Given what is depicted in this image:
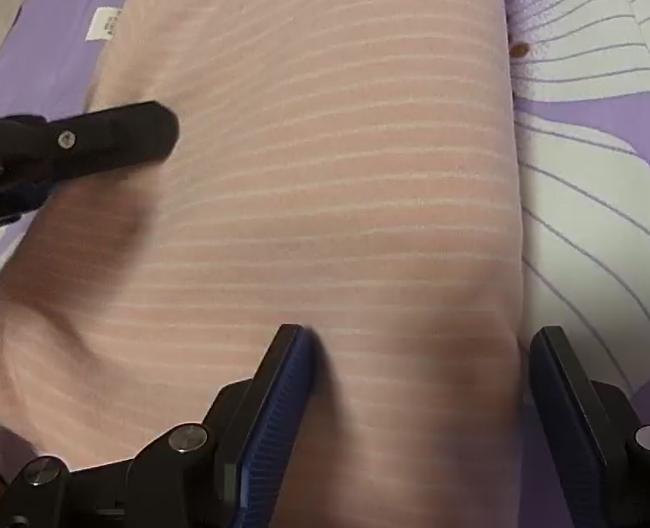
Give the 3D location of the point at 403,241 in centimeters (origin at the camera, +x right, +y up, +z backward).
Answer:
(1.6, 0.5, -10.9)

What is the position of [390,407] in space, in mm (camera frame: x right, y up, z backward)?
(13, -30, -105)

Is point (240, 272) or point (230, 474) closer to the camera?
point (230, 474)

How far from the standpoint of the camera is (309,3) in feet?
0.434

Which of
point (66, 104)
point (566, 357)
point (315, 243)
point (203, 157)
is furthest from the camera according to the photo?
point (66, 104)

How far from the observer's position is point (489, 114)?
0.110 meters

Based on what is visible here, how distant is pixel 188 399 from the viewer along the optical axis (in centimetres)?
13.4

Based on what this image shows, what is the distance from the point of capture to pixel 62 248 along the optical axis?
0.168 metres

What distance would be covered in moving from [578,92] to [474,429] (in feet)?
0.314

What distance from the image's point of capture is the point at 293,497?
0.110 m

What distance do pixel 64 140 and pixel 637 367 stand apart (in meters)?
0.160

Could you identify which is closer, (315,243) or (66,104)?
(315,243)

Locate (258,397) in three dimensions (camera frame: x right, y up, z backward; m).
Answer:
(-0.012, -0.024, -0.093)

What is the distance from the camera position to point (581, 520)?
6.9 centimetres

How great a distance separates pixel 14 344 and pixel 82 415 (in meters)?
0.041

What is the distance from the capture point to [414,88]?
0.366 feet

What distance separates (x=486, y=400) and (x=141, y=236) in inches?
4.40

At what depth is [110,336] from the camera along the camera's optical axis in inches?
6.08

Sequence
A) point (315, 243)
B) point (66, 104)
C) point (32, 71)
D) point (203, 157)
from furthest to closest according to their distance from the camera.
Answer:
point (32, 71) > point (66, 104) > point (203, 157) > point (315, 243)

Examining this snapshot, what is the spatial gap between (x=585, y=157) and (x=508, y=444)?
76mm

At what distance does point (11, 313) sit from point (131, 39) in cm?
11.4

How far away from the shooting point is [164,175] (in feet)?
0.531
